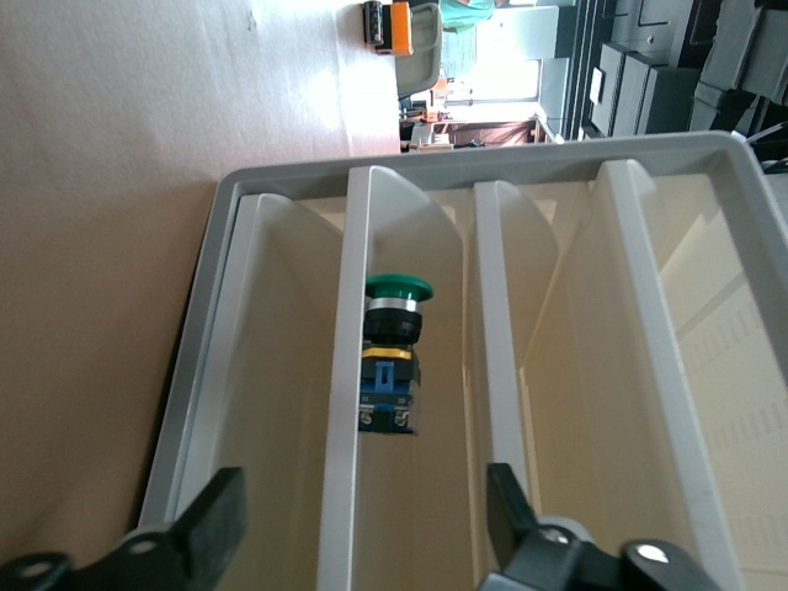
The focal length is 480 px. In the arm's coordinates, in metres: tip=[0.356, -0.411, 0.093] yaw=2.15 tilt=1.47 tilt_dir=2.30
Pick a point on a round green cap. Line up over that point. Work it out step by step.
Round green cap: at (382, 286)
Spot straight below the gripper: (94, 475)
Gap right in the image: about 0.072 m
Gap up in the image: about 0.074 m
Image right, in the arm's axes = (cos(yaw), sin(yaw)) = (cos(2.15), sin(2.15)) = (-0.547, 0.837)
Image up, in the arm's axes = (-sin(yaw), cos(yaw)) = (-0.837, -0.547)
Move = gap right * image right + gap up * image up = 0.072 * (-0.547, 0.837) + 0.074 * (-0.837, -0.547) = (-0.101, 0.020) m
New position = tip + move = (0.356, -0.411) + (-0.101, 0.020) = (0.255, -0.391) m
Length of the move = sqrt((-0.101)^2 + 0.020^2) = 0.103 m
Lined up already (within 0.02 m)? 0.103 >= 0.02, so no
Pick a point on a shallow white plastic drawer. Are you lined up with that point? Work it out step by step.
Shallow white plastic drawer: at (600, 347)
Spot straight below the gripper: (94, 475)
Gap right in the image: about 0.105 m
Gap up in the image: about 0.040 m
Image right, in the arm's axes = (cos(yaw), sin(yaw)) = (cos(2.15), sin(2.15)) = (-0.547, 0.837)
Image up, in the arm's axes = (-sin(yaw), cos(yaw)) = (-0.837, -0.547)
Move = gap right * image right + gap up * image up = 0.105 * (-0.547, 0.837) + 0.040 * (-0.837, -0.547) = (-0.091, 0.066) m
New position = tip + move = (0.356, -0.411) + (-0.091, 0.066) = (0.265, -0.345) m
Length of the move = sqrt((-0.091)^2 + 0.066^2) = 0.112 m
Lined up (within 0.02 m)? 0.112 >= 0.02, so no
